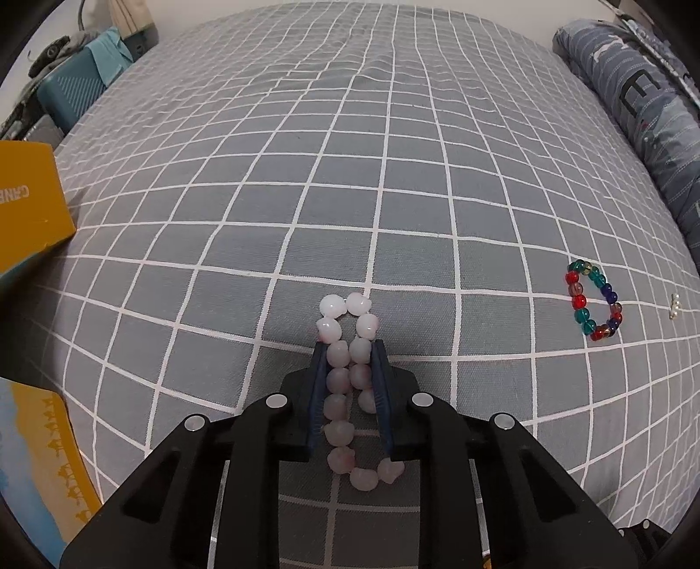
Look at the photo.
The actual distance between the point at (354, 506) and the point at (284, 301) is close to 0.107 m.
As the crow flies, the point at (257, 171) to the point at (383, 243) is 0.115 m.
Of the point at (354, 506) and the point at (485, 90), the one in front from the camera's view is the point at (354, 506).
